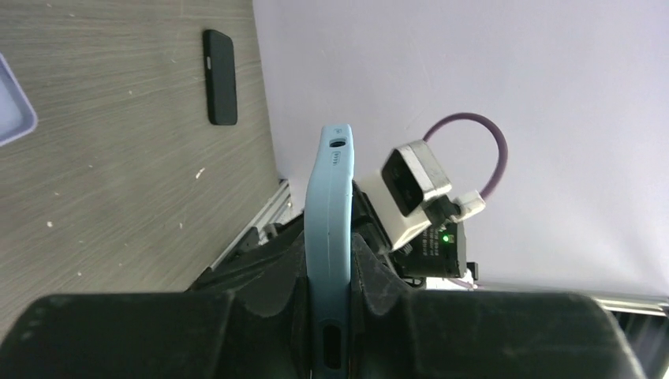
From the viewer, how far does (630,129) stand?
0.67 metres

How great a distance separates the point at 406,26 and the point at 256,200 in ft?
1.54

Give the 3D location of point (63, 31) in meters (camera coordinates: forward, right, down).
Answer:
(0.327, -0.263, -0.153)

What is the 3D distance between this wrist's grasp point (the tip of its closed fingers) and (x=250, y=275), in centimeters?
8.6

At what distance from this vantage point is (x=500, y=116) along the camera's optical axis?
70.9cm

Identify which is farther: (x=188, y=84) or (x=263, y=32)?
(x=263, y=32)

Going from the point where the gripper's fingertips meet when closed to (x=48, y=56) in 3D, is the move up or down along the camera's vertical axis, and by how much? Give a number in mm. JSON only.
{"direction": "up", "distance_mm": 143}

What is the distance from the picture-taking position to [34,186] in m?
0.31

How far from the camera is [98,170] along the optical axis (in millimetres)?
367

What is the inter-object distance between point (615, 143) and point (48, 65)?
91.7 centimetres

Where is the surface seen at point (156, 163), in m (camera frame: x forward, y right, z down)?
(0.450, -0.237, -0.036)

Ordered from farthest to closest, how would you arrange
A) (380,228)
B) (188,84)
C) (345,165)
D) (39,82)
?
(188,84), (39,82), (380,228), (345,165)

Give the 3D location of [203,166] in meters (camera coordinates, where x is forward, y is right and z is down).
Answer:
(0.551, -0.212, -0.038)

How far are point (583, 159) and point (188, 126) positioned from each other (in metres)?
0.77

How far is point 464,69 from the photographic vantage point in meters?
0.69

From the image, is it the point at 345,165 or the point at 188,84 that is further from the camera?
the point at 188,84

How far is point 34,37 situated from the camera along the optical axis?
303 mm

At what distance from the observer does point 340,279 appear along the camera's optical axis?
0.09 m

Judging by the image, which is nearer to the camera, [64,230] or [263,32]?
[64,230]

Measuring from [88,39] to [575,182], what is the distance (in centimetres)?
88.2

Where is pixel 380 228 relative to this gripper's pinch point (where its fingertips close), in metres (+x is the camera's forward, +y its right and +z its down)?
(0.106, 0.038, 0.010)

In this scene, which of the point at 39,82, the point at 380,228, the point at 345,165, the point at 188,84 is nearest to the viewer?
the point at 345,165

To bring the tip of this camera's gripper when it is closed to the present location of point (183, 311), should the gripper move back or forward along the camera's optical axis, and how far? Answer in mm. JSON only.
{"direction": "back", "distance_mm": 117}

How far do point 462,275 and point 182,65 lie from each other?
0.47m

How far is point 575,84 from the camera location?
656 millimetres

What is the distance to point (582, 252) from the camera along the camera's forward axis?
2.628ft

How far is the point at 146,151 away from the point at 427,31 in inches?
21.74
